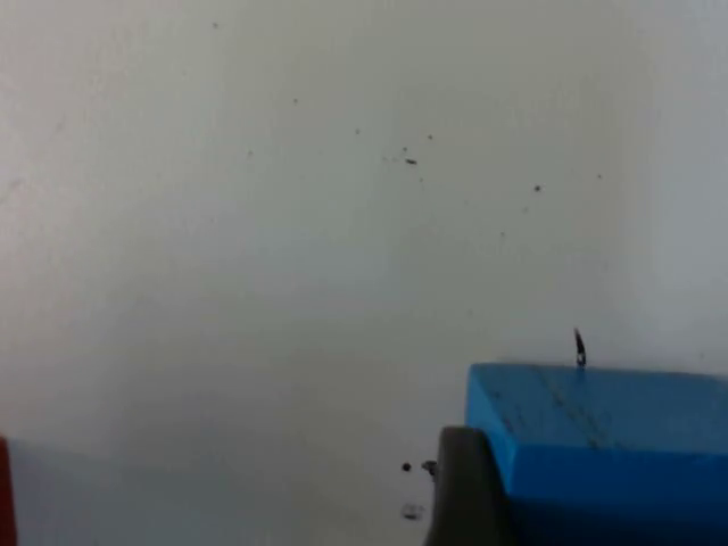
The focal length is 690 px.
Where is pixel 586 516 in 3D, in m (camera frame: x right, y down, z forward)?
(0.031, 0.031, 0.096)

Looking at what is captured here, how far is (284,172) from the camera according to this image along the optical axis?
0.490 ft

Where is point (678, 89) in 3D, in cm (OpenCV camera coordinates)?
(6.2, -4.0, 13.8)

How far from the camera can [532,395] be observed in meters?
0.120

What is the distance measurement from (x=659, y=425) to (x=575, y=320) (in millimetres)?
42

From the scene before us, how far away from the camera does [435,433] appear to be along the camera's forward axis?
0.491ft

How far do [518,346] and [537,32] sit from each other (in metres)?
0.064

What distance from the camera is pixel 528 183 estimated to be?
143 millimetres

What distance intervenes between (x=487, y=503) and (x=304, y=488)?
0.072 meters

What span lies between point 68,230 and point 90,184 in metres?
0.011

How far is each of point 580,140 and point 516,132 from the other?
1.3 cm

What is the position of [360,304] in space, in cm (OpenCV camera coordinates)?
(-0.1, 0.2, 14.9)

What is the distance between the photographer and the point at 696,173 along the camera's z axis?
0.139 meters

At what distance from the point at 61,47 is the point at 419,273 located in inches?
3.64

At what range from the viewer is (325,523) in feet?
0.506

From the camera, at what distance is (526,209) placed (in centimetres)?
14.4

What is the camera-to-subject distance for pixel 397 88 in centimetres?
14.5

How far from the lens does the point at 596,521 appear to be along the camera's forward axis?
9.6 cm
